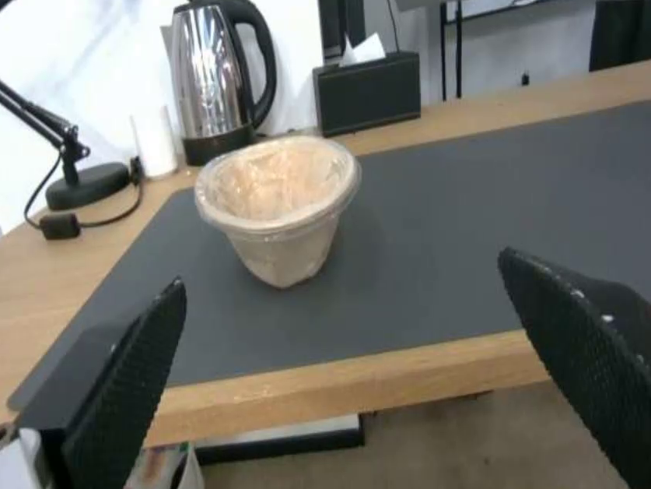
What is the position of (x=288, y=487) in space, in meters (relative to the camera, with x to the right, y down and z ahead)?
(-0.125, 0.617, 1.277)

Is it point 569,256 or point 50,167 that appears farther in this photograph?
point 50,167

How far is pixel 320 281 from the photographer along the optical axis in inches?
13.51

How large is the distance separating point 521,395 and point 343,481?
2.328 feet

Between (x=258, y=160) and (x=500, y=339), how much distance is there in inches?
11.25

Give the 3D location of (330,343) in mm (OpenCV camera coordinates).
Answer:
(4, 54, 274)

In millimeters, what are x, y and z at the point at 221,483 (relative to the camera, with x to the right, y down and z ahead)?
(-369, 632, 1315)

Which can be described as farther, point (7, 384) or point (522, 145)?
point (522, 145)

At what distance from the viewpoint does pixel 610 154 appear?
46.0cm

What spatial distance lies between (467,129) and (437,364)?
46.8 centimetres

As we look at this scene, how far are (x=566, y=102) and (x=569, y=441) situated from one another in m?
0.992

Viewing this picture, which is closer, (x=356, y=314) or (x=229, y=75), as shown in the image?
(x=356, y=314)

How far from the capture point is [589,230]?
1.114 feet

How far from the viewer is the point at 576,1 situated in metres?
2.636

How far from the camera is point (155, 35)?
2.617 ft

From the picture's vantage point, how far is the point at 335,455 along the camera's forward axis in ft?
4.412

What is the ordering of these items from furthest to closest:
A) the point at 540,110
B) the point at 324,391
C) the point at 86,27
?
the point at 86,27
the point at 540,110
the point at 324,391

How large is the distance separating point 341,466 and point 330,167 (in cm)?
114.4

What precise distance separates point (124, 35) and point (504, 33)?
8.858ft

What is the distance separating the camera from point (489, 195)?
0.425 metres

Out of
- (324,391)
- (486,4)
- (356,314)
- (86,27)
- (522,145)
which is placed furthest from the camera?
(486,4)

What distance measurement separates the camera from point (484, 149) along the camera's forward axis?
1.784 ft

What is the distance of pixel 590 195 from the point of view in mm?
389
